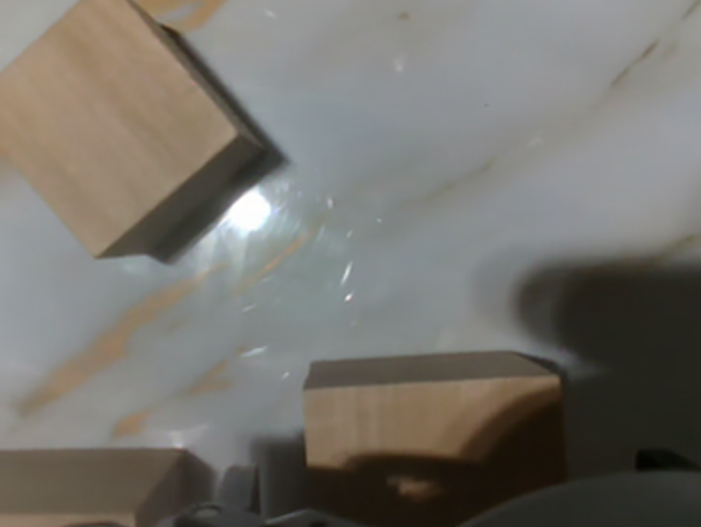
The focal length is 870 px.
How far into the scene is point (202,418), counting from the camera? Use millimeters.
259 millimeters
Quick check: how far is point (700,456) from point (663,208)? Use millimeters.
72 millimeters
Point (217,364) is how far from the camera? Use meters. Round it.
0.26 meters
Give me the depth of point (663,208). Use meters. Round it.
0.26 meters
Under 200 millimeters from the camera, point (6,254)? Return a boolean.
false
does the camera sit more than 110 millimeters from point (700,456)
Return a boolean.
true
